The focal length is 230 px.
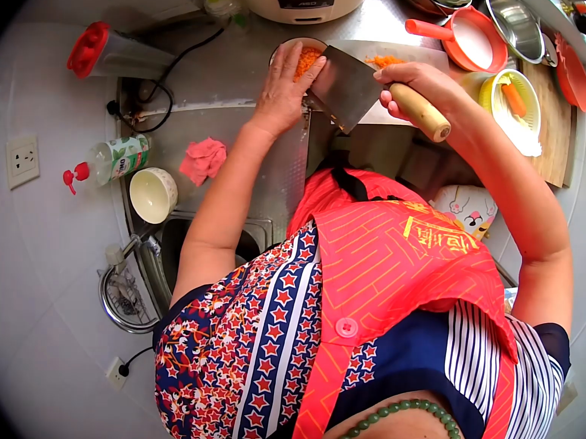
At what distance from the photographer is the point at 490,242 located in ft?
2.748

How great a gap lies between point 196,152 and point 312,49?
338 millimetres

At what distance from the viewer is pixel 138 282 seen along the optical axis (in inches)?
25.66

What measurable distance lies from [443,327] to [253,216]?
0.511 metres

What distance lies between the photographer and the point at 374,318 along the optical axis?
0.160 m

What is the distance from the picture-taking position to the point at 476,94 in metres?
0.383

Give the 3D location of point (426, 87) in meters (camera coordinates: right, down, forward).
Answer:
(0.132, -0.134, 0.178)

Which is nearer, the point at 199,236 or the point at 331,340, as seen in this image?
the point at 331,340

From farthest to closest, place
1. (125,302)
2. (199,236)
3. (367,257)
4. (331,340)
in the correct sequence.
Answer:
(125,302) → (199,236) → (367,257) → (331,340)

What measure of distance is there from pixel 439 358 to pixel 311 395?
3.89 inches

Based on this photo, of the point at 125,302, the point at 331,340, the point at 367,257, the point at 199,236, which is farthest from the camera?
the point at 125,302

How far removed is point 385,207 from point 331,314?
0.143 m

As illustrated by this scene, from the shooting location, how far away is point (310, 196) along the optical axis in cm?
52.4

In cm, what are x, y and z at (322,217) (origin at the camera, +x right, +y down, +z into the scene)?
(3.0, -0.2, 23.7)

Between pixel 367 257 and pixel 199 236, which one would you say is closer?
pixel 367 257

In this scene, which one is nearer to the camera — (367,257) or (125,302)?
(367,257)

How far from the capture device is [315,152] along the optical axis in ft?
4.166

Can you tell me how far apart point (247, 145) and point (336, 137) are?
960mm

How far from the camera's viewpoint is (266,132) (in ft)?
1.110

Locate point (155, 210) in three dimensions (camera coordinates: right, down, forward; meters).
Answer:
(-0.359, -0.023, 0.532)

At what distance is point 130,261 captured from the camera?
603mm

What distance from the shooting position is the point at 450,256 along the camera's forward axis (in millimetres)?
196

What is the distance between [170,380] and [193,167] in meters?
0.482
